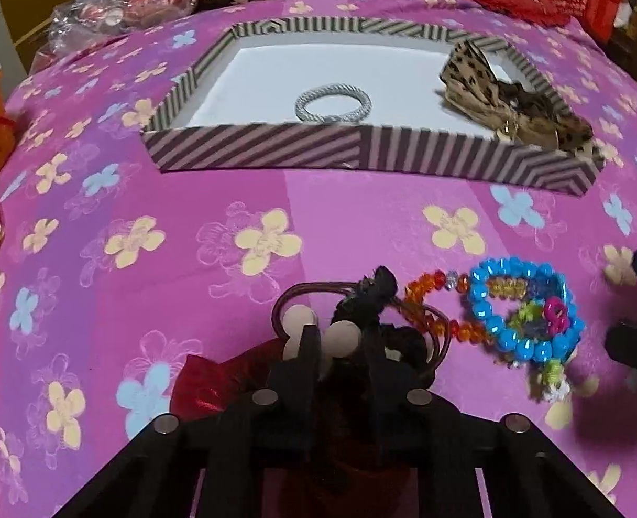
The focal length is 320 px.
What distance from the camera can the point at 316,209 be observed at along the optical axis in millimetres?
185

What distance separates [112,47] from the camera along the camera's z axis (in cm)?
45.8

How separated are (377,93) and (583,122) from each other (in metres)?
0.17

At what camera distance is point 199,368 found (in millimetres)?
129

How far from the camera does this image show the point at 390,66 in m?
0.28

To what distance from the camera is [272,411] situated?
0.07 m

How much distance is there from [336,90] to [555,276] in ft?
0.72

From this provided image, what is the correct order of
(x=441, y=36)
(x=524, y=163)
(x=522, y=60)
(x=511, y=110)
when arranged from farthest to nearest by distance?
1. (x=441, y=36)
2. (x=522, y=60)
3. (x=511, y=110)
4. (x=524, y=163)

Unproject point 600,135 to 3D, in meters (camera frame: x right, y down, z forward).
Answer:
(0.310, -0.140, 0.235)

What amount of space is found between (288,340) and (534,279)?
0.13 m

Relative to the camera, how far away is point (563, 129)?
17.3 cm

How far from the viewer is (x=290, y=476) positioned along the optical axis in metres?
0.11

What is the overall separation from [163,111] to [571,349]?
0.29 meters

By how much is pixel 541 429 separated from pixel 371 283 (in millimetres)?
113

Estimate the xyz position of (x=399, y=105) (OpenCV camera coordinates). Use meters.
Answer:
(0.065, -0.128, 0.240)

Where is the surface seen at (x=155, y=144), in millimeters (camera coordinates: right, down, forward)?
(-110, -76, 188)

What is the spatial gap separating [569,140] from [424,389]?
222 millimetres

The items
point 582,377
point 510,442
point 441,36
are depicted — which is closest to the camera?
point 510,442

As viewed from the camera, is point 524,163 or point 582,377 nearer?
point 582,377

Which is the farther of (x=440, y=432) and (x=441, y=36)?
(x=441, y=36)

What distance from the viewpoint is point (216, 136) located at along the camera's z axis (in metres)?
0.18

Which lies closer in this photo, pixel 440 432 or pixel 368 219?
pixel 440 432

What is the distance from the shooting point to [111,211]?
19.8 centimetres
